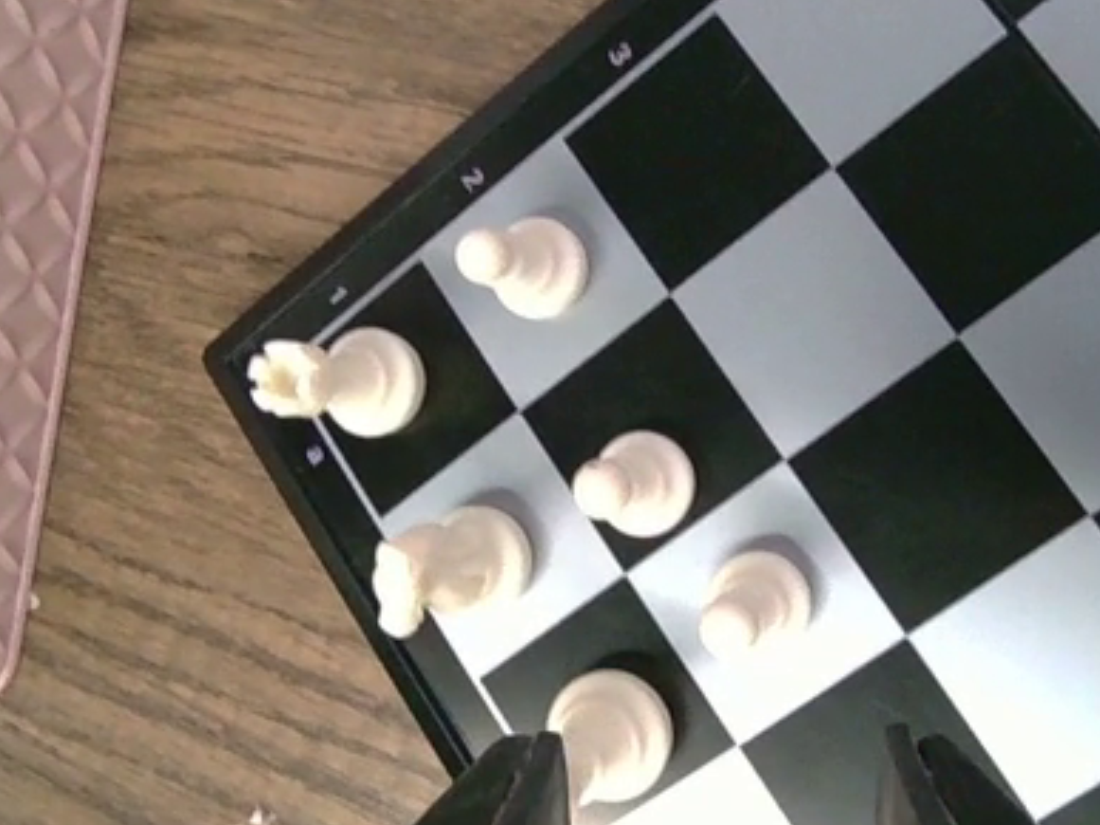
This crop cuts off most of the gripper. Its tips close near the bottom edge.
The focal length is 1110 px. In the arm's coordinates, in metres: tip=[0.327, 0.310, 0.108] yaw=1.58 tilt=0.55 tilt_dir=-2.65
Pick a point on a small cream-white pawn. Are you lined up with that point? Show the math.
Small cream-white pawn: at (760, 601)
Going straight down, the gripper lands at: (852, 652)
Error right in the image ≈ -0.011 m
Error up in the image ≈ 0.008 m
Image right, in the arm's axes = (cos(yaw), sin(yaw)) = (cos(1.58), sin(1.58)) = (-0.009, 1.000)
Image up, in the arm's axes = (-sin(yaw), cos(yaw)) = (-1.000, -0.009)
Move = error right * image right + error up * image up = -0.011 * (-0.009, 1.000) + 0.008 * (-1.000, -0.009) = (-0.008, -0.011) m
Target = tip + move = (0.327, 0.310) + (-0.008, -0.011) = (0.319, 0.299) m
Length of the move = sqrt((-0.008)^2 + (-0.011)^2) = 0.014 m
Lined up (within 0.02 m)? 0.014 < 0.02, so yes
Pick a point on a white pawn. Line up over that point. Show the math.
White pawn: at (532, 260)
Going straight down, the gripper lands at: (852, 652)
Error right in the image ≈ -0.046 m
Error up in the image ≈ 0.058 m
Image right, in the arm's axes = (cos(yaw), sin(yaw)) = (cos(1.58), sin(1.58)) = (-0.009, 1.000)
Image up, in the arm's axes = (-sin(yaw), cos(yaw)) = (-1.000, -0.009)
Move = error right * image right + error up * image up = -0.046 * (-0.009, 1.000) + 0.058 * (-1.000, -0.009) = (-0.058, -0.047) m
Target = tip + move = (0.327, 0.310) + (-0.058, -0.047) = (0.269, 0.263) m
Length of the move = sqrt((-0.058)^2 + (-0.047)^2) = 0.075 m
Lined up to begin with (within 0.02 m)? 0.075 >= 0.02, so no
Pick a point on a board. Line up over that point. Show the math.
Board: at (1084, 186)
Going straight down, the gripper lands at: (852, 652)
Error right in the image ≈ 0.034 m
Error up in the image ≈ 0.068 m
Image right, in the arm's axes = (cos(yaw), sin(yaw)) = (cos(1.58), sin(1.58)) = (-0.009, 1.000)
Image up, in the arm's axes = (-sin(yaw), cos(yaw)) = (-1.000, -0.009)
Move = error right * image right + error up * image up = 0.034 * (-0.009, 1.000) + 0.068 * (-1.000, -0.009) = (-0.068, 0.033) m
Target = tip + move = (0.327, 0.310) + (-0.068, 0.033) = (0.259, 0.343) m
Length of the move = sqrt((-0.068)^2 + 0.033^2) = 0.076 m
Lined up to begin with (within 0.02 m)? 0.076 >= 0.02, so no
